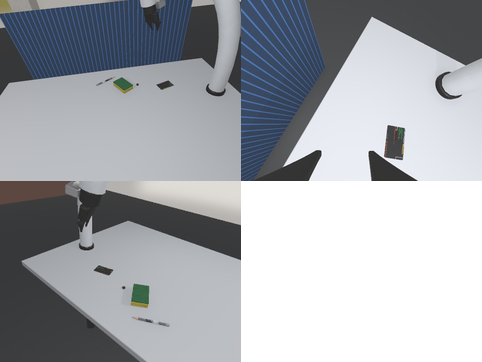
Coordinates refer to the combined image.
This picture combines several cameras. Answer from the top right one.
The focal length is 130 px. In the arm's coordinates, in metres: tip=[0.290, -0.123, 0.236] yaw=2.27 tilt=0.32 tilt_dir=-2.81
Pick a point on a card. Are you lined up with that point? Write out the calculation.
Card: pixel (395, 143)
Going straight down, the gripper lands at: (343, 132)
Gap right in the image ≈ 0.144 m
Gap up in the image ≈ -0.029 m
Image right, in the arm's axes = (cos(yaw), sin(yaw)) = (cos(2.27), sin(2.27)) = (-0.644, 0.765)
Image up, in the arm's axes = (-sin(yaw), cos(yaw)) = (-0.765, -0.644)
Move = gap right * image right + gap up * image up = 0.144 * (-0.644, 0.765) + (-0.029) * (-0.765, -0.644) = (-0.071, 0.129) m
New position = tip + move = (0.290, -0.123) + (-0.071, 0.129) = (0.219, 0.006) m
Length of the move = sqrt((-0.071)^2 + 0.129^2) = 0.147 m
Lined up (within 0.02 m)? 0.147 >= 0.02, so no
